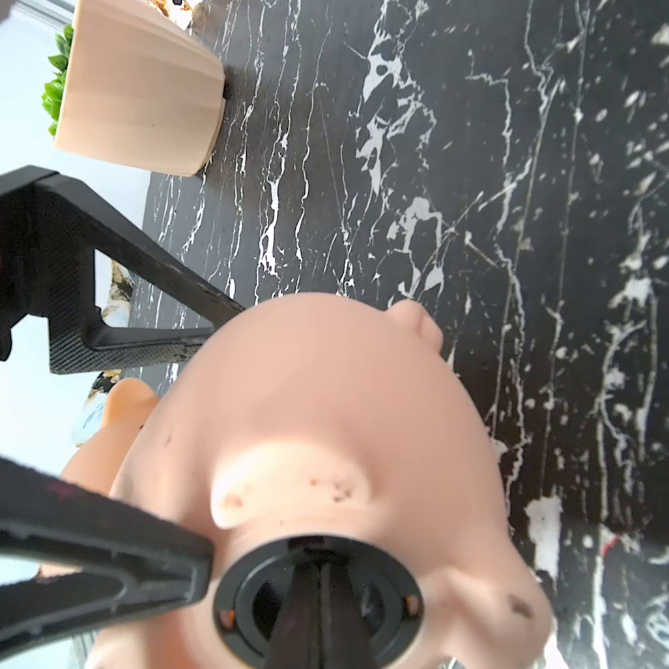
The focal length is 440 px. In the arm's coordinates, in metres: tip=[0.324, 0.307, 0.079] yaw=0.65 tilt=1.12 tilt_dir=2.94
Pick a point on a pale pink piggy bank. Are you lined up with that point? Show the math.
Pale pink piggy bank: at (314, 427)
Going straight down, the gripper lands at: (327, 577)
Error right in the image ~ 0.020 m, ignoring height (the point only appears left of the landing spot because of the viewpoint)
Error up in the image ~ 0.028 m
Image right, in the arm's axes = (cos(yaw), sin(yaw)) = (cos(0.65), sin(0.65)) = (0.796, 0.605)
Image up, in the arm's axes = (-sin(yaw), cos(yaw)) = (-0.605, 0.796)
Move = error right * image right + error up * image up = 0.020 * (0.796, 0.605) + 0.028 * (-0.605, 0.796) = (-0.001, 0.034) m
Goal = tip + move = (0.324, 0.307) + (-0.001, 0.034) = (0.323, 0.341) m
Length of the move = sqrt((-0.001)**2 + 0.034**2) = 0.034 m
Lined up (within 0.02 m)? 0.034 >= 0.02, so no
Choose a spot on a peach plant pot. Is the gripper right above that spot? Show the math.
Peach plant pot: at (141, 103)
Going straight down, the gripper lands at: (327, 577)
Error right in the image ~ -0.233 m
Error up in the image ~ 0.277 m
Image right, in the arm's axes = (cos(yaw), sin(yaw)) = (cos(0.65), sin(0.65)) = (0.796, 0.605)
Image up, in the arm's axes = (-sin(yaw), cos(yaw)) = (-0.605, 0.796)
Move = error right * image right + error up * image up = -0.233 * (0.796, 0.605) + 0.277 * (-0.605, 0.796) = (-0.353, 0.080) m
Goal = tip + move = (0.324, 0.307) + (-0.353, 0.080) = (-0.029, 0.387) m
Length of the move = sqrt((-0.353)**2 + 0.080**2) = 0.362 m
Lined up (within 0.02 m)? 0.362 >= 0.02, so no
